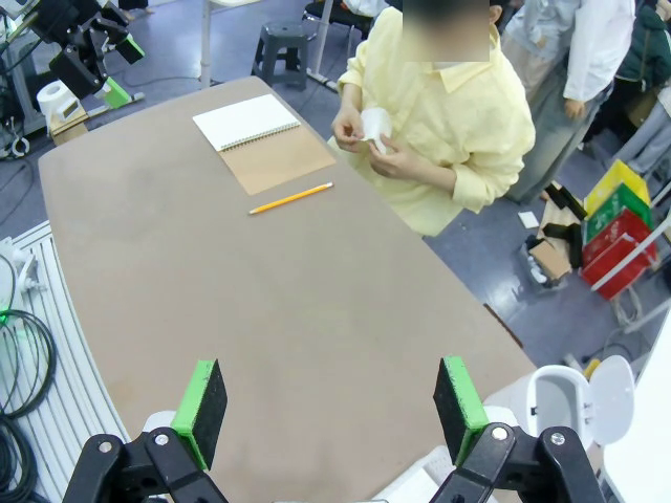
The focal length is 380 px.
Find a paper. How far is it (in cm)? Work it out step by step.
Position in the image: (374, 127)
Edges: (362, 130), (391, 129)
Apparent span = √((391 - 362)² + (130 - 129)²) = 29 px
True span ≈ 6.6 cm
Depth = focal length · true span / apparent span = 380 · 6.6 / 29 = 86.5 cm
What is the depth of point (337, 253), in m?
0.66
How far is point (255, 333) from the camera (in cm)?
55.0
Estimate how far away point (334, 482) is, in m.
0.45
